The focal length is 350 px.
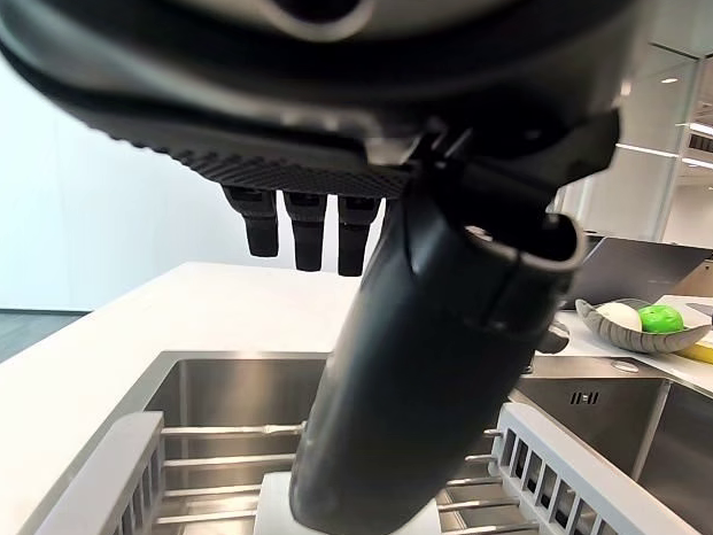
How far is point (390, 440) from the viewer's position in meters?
0.077

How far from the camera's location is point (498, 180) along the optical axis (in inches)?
2.40

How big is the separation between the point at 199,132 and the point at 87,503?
0.402 feet

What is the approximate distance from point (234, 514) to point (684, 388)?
2.002ft

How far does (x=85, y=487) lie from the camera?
0.376ft

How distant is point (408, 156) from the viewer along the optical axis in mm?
63

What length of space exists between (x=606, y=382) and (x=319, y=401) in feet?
1.768

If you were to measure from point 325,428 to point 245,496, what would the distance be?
236 mm

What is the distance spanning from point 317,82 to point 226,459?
0.957ft

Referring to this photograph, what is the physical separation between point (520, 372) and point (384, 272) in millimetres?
33

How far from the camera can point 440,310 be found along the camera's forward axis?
6.1cm

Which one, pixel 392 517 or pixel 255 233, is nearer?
pixel 392 517

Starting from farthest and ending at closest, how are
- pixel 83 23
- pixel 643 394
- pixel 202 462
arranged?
pixel 643 394 → pixel 202 462 → pixel 83 23

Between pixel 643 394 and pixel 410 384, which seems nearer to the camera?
pixel 410 384

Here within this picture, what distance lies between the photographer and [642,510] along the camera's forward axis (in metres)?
0.108

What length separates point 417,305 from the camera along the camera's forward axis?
62 mm

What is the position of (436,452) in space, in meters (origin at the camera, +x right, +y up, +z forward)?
(0.018, -0.041, 0.075)

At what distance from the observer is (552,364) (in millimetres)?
508

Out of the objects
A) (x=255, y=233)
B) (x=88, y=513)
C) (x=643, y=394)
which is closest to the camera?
(x=88, y=513)

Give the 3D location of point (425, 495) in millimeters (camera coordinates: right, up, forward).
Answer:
(18, -59, 87)

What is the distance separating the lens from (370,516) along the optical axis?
3.73 inches

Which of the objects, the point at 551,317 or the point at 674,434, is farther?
the point at 674,434

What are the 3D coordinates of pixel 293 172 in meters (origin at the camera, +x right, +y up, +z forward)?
(-0.014, 0.020, 0.077)
